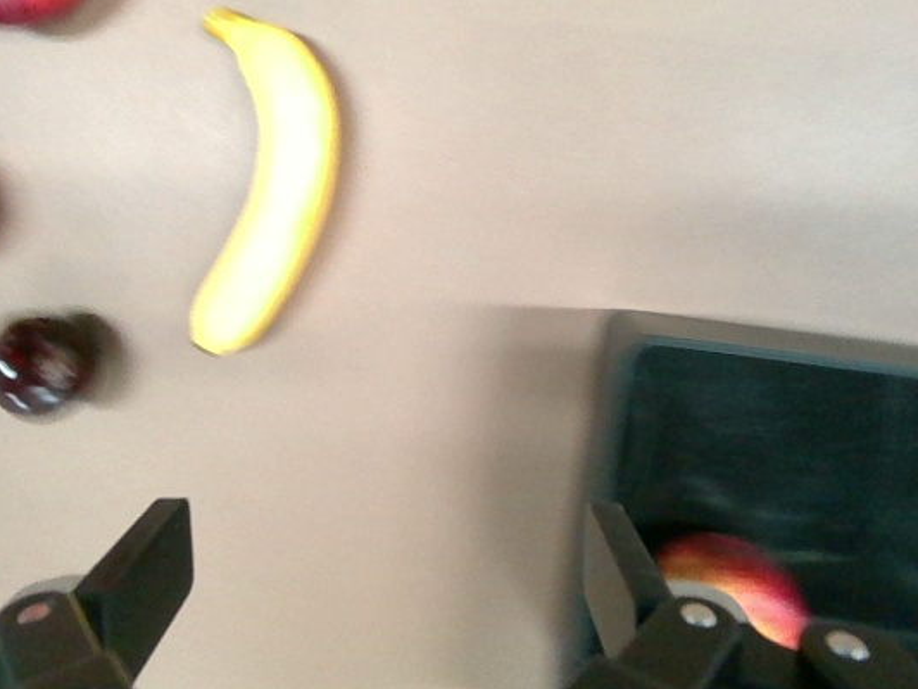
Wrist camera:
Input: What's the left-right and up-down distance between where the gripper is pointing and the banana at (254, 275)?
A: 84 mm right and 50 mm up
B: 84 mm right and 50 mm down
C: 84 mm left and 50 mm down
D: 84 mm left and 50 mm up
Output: D
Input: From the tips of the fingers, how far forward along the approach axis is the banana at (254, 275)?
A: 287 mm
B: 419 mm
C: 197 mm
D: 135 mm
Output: C
